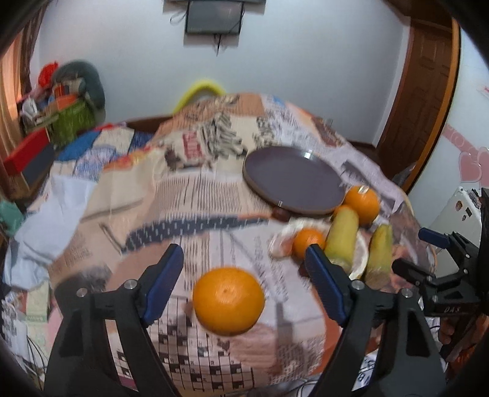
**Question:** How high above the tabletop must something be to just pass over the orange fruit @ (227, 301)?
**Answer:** It reaches 3.8 cm.

